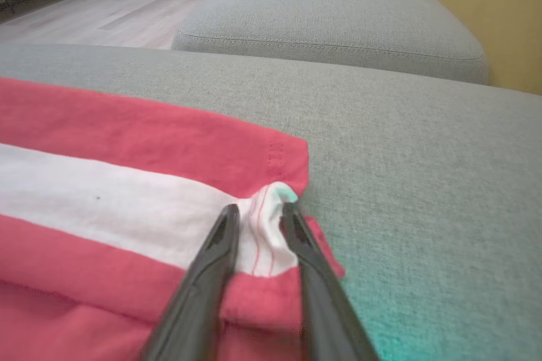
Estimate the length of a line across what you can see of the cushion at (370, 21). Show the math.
Actual span ≈ 48.5 cm
Opposite edges: (203, 3), (471, 33)
Span in pixels = √((471 - 203)² + (33 - 3)²) = 270 px
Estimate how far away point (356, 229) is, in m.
0.120
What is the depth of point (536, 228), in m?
0.123
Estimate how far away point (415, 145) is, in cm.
16.2
